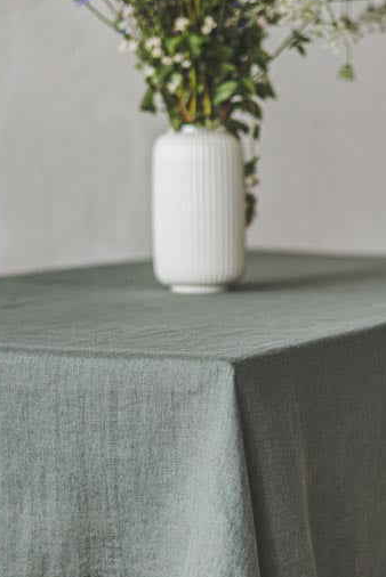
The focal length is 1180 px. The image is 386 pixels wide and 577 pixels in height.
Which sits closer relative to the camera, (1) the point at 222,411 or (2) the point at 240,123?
(1) the point at 222,411

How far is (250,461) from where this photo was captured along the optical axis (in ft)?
3.46

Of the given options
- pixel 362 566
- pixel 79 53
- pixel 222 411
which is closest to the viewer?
pixel 222 411

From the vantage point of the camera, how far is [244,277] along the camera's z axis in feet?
6.62

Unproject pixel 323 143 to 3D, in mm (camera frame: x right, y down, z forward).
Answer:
(370, -412, 3319)

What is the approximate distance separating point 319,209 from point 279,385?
2.28 metres

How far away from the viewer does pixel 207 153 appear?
173 centimetres

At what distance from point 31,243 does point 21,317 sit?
1615 mm

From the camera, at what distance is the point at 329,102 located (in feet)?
10.9

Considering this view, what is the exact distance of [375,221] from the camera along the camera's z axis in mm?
3391

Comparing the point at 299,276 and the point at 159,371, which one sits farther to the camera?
the point at 299,276

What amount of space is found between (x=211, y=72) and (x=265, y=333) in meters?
0.62

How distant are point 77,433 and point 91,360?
71 millimetres

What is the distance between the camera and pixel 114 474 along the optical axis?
1.12m

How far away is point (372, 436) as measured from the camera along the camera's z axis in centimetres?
128

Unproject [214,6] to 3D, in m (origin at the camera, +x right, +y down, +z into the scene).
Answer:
(0.03, -0.42, 1.75)

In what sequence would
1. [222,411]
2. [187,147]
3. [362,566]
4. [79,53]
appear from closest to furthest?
1. [222,411]
2. [362,566]
3. [187,147]
4. [79,53]

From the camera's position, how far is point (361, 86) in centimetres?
334

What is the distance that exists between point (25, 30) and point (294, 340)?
201 centimetres

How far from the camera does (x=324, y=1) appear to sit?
1.74m

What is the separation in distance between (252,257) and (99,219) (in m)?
0.76

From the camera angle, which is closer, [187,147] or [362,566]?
[362,566]

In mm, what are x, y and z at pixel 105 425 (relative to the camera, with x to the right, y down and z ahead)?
(-82, 129, 1112)
